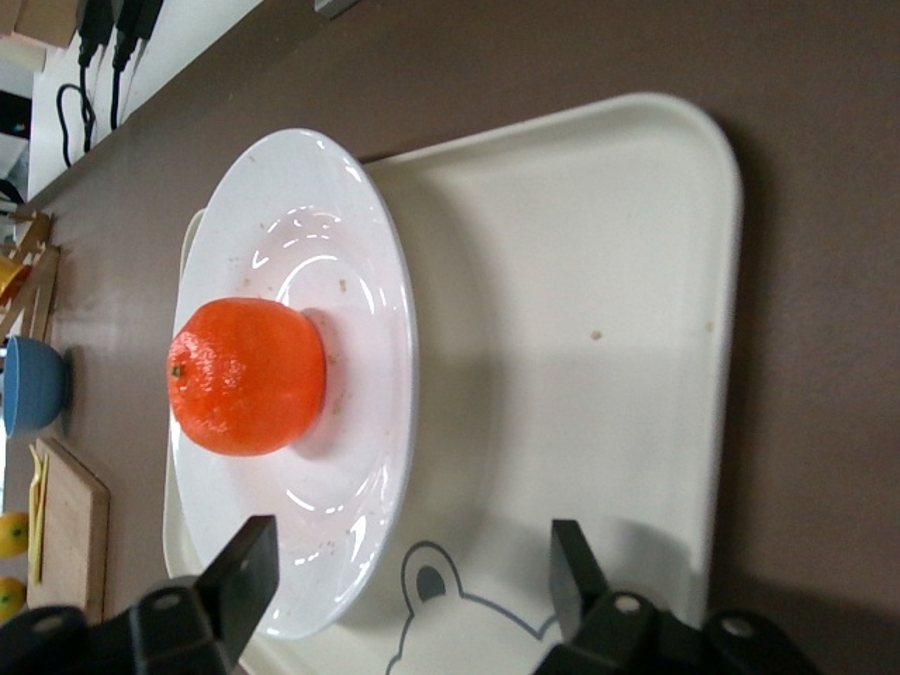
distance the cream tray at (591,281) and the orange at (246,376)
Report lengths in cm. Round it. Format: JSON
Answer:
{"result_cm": 14}
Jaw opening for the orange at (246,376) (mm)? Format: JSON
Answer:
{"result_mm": 68}
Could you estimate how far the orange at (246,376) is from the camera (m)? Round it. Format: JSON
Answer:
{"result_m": 0.23}
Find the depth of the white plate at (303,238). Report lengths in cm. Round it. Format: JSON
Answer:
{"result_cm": 27}
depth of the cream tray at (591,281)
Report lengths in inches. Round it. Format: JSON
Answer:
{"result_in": 7}
